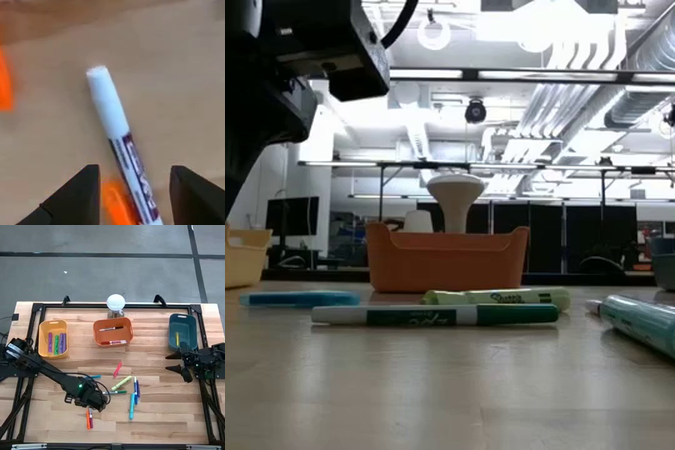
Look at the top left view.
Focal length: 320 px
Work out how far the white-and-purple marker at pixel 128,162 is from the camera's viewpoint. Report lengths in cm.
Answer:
14.1
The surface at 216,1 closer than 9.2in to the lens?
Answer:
Yes.
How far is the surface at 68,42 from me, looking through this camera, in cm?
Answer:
12.4
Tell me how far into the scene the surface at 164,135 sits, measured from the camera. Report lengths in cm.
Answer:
14.5
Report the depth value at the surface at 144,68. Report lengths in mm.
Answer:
131
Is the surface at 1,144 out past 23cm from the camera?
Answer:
No.
